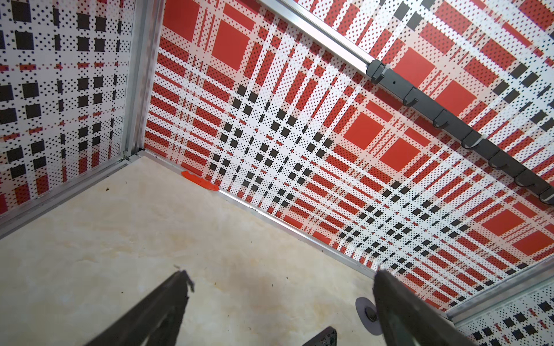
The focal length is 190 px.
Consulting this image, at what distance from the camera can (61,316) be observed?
0.896 feet

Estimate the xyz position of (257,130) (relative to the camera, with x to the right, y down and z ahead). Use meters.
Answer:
(-0.051, -0.107, 0.528)

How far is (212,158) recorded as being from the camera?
589mm

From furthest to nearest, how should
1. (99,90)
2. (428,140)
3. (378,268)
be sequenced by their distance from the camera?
(378,268) → (428,140) → (99,90)

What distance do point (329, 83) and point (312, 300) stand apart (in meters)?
0.480

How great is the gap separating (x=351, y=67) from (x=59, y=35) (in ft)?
1.675

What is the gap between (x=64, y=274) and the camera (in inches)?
11.96

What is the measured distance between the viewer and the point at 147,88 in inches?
19.50

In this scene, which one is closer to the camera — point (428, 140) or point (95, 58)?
point (95, 58)

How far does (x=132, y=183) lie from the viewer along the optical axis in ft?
1.529

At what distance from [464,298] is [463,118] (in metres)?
0.631

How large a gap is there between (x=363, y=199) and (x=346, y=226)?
0.377 feet

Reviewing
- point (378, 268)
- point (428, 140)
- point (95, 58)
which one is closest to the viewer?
point (95, 58)

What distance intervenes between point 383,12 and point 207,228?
0.564 metres

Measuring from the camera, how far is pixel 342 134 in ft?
1.634

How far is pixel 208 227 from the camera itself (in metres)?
0.480

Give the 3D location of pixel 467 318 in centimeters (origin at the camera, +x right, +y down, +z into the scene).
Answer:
(66.9, 48.0, 67.8)

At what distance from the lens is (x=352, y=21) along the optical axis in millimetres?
380

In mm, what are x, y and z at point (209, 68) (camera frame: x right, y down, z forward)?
(-160, -232, 466)

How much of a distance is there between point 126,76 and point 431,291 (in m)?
1.113

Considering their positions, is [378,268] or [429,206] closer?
[429,206]

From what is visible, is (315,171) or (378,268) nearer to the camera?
(315,171)

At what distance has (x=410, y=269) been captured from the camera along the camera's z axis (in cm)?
67.9
